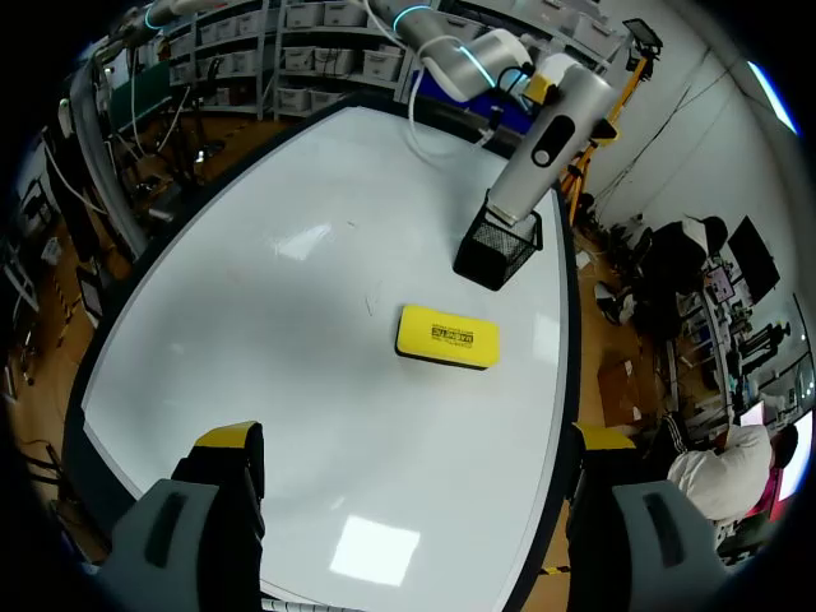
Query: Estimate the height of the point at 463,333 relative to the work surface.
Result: 2.4 centimetres
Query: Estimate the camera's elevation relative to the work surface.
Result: 26.1 centimetres
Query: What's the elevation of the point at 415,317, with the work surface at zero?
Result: 1.9 centimetres
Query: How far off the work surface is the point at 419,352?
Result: 1.7 centimetres
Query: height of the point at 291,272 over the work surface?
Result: 0.0 centimetres
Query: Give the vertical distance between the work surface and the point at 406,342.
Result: 1.5 centimetres
